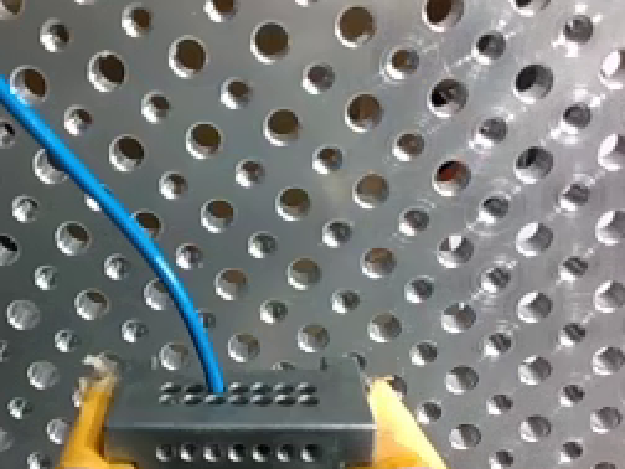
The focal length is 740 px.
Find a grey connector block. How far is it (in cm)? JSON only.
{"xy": [279, 430], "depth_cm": 11.7}
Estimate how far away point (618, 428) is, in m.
0.221
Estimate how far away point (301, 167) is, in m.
0.190
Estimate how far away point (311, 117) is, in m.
0.185
